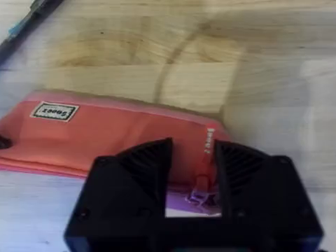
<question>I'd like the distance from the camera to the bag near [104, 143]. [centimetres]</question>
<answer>Approx. 21.5 centimetres.</answer>
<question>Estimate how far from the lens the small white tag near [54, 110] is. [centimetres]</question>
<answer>Approx. 24.1 centimetres.</answer>
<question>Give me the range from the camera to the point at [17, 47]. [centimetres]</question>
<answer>Approx. 28.0 centimetres.</answer>
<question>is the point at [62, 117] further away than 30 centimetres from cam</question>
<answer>No.</answer>
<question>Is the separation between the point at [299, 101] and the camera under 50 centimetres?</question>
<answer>Yes.</answer>
